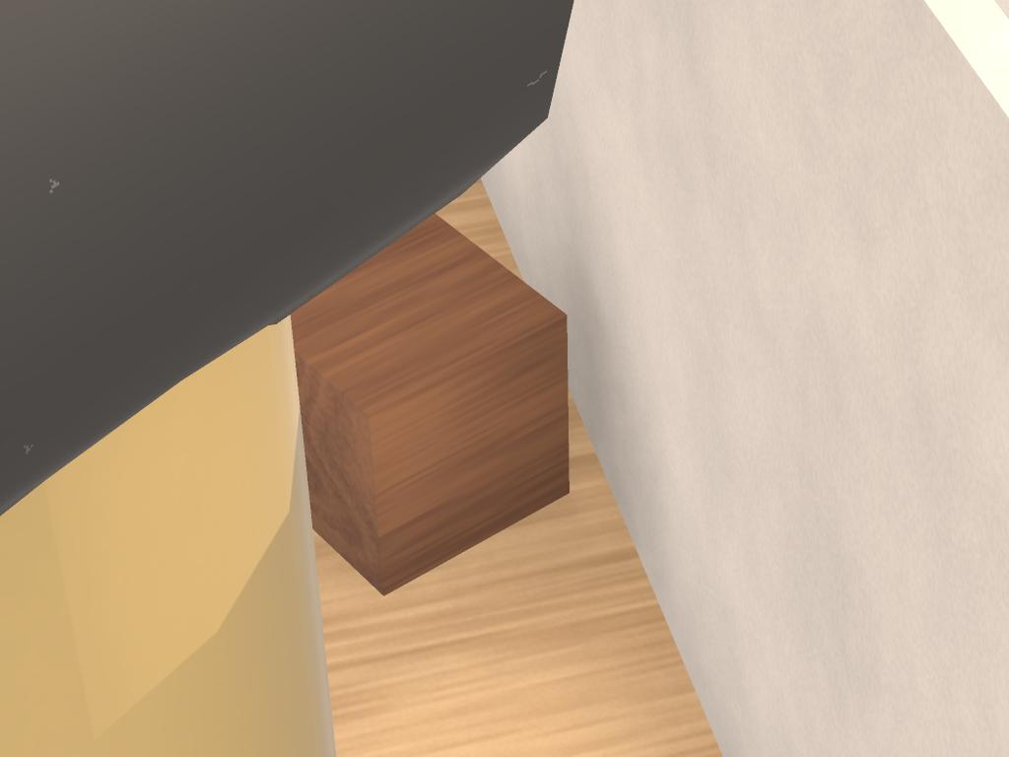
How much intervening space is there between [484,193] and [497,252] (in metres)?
0.02

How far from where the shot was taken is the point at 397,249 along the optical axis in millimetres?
439

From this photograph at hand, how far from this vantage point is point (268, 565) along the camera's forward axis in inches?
9.54

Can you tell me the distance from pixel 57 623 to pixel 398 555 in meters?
0.21

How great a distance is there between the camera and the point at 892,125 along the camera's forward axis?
271 millimetres

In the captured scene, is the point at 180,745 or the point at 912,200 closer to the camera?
the point at 180,745

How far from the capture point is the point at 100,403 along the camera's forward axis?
0.656ft

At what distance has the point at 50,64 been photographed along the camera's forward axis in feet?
0.59

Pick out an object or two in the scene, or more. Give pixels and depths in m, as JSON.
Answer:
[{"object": "cube", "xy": [429, 404], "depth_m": 0.413}]

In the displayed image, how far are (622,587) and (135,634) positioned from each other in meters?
0.21

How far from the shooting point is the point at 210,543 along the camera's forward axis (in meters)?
0.23

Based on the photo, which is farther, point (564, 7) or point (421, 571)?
point (421, 571)

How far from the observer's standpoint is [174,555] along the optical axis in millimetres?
227

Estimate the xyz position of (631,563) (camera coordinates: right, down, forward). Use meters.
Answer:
(0.022, 0.032, 0.436)

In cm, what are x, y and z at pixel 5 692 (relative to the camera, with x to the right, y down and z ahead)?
(-4.5, 2.8, 22.7)

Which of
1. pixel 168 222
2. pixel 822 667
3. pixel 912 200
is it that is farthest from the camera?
pixel 822 667

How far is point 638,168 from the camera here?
1.272 feet

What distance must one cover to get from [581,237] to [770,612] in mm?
101
